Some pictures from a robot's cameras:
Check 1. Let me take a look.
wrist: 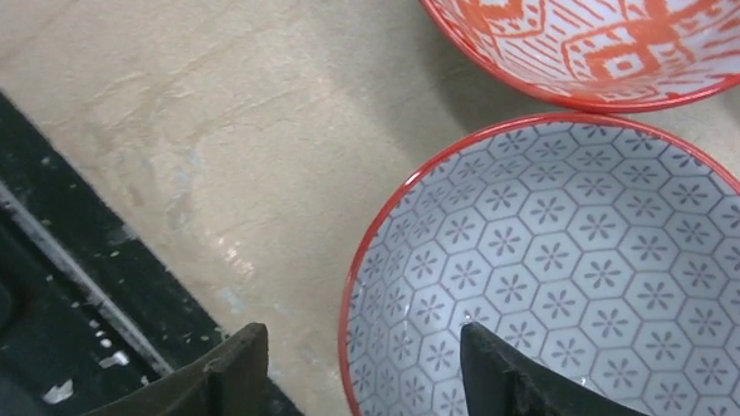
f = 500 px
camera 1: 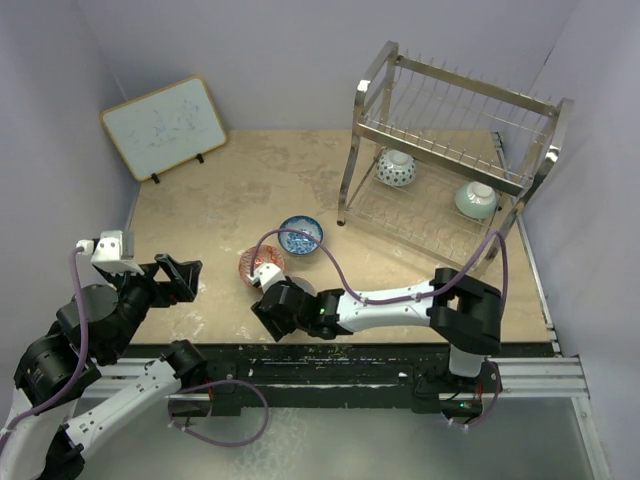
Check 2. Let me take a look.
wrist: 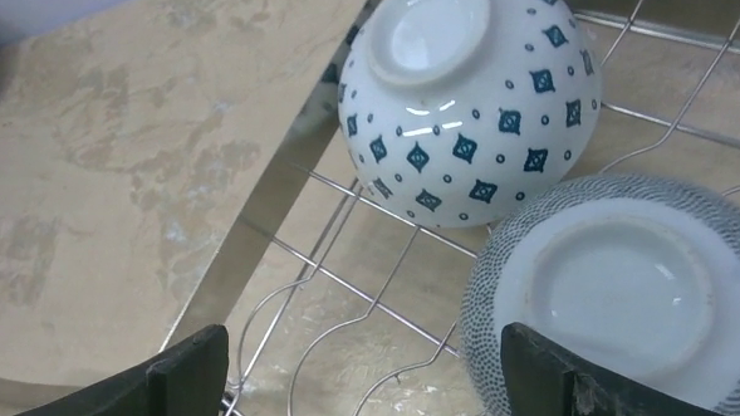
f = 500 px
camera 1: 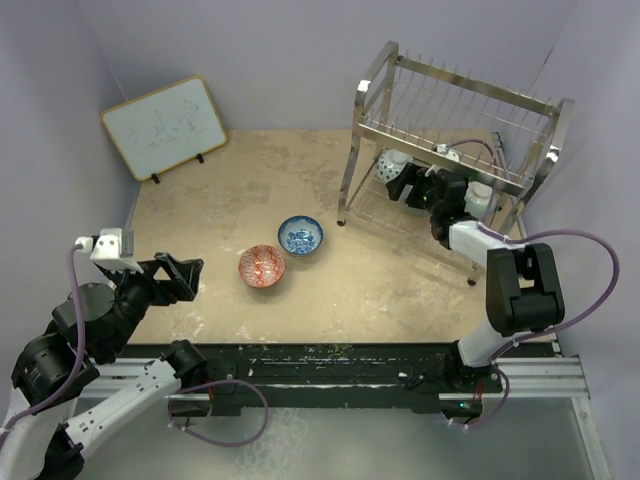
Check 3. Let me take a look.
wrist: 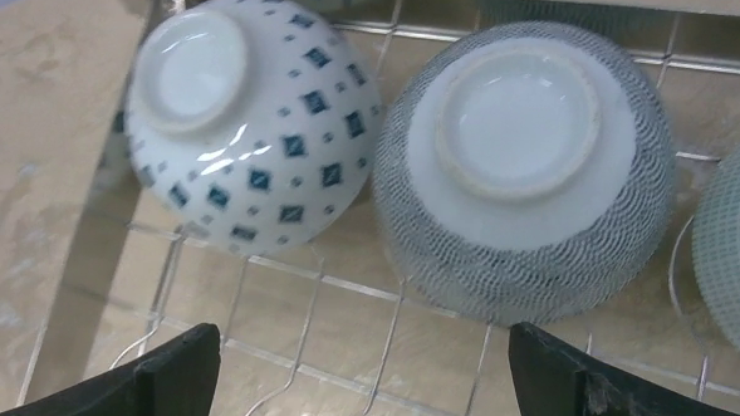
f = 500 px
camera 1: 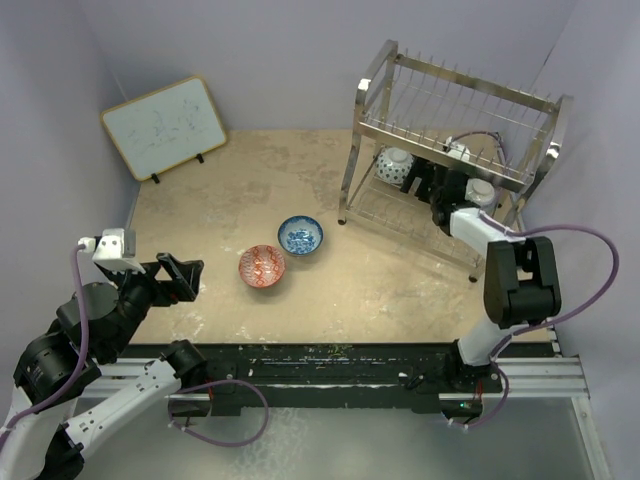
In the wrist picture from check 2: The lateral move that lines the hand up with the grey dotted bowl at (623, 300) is 7 centimeters to the right.
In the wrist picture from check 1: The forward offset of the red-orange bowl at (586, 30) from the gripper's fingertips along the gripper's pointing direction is 8 centimeters.
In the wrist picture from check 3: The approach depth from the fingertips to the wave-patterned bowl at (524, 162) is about 4 centimeters.
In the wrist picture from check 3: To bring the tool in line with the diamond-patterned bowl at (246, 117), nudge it left.
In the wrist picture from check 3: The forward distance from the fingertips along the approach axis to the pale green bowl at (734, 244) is 3 centimeters.
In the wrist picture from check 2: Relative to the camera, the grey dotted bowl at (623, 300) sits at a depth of 14 centimeters.
